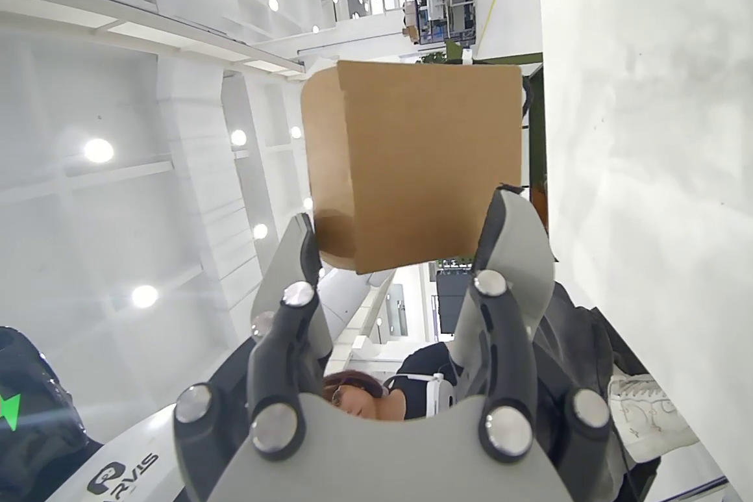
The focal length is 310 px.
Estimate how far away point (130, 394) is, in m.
3.123
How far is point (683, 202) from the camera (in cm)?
23.4
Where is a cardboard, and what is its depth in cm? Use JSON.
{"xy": [411, 149], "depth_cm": 12.6}
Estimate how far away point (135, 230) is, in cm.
330.2
